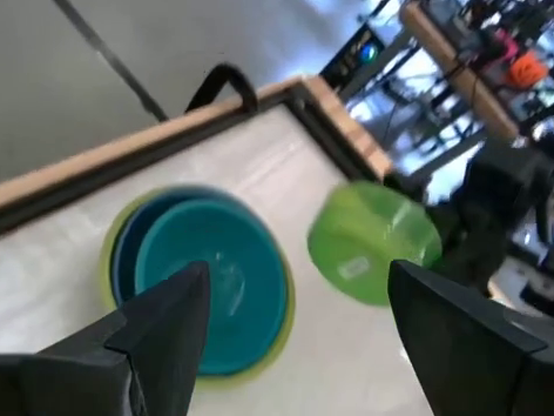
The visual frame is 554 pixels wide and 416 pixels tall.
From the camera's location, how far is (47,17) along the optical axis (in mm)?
1618

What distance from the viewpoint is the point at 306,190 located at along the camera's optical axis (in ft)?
2.085

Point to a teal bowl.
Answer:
(209, 280)

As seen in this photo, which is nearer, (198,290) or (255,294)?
(198,290)

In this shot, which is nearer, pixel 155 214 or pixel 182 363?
pixel 182 363

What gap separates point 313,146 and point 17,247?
514mm

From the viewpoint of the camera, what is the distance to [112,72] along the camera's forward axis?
168.3 cm

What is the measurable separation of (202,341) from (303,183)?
0.552 metres

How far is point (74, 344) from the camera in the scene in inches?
2.35

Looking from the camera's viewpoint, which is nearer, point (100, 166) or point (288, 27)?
point (100, 166)

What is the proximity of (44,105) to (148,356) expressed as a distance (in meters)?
1.626

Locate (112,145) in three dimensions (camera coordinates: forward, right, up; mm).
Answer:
(441, -194, 74)

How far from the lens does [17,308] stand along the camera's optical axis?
1.004 feet

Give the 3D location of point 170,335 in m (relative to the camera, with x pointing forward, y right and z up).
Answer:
(0.073, -0.021, -0.025)

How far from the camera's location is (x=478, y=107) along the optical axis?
1.627m

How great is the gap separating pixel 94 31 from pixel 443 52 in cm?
156.2

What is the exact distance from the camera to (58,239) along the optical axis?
35.5cm

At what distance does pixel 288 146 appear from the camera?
2.190 feet
